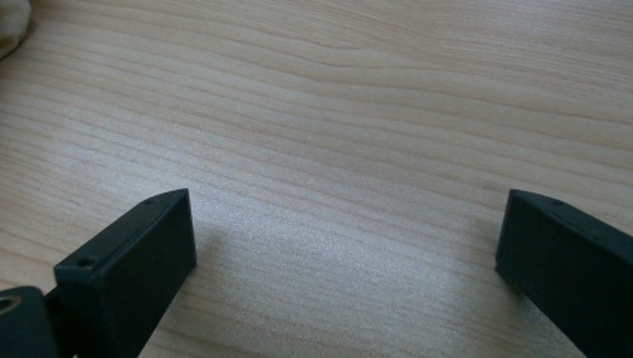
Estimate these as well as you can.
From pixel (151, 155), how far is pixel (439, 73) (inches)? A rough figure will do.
I'd say 4 in.
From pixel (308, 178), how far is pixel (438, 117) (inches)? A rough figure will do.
I'd say 2 in.
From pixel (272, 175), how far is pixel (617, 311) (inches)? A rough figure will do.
I'd say 4 in.
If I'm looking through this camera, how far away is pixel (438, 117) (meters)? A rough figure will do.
Approximately 0.12 m.
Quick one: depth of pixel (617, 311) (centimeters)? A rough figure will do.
It's 6 cm away.
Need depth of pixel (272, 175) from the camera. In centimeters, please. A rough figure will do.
Around 11 cm.
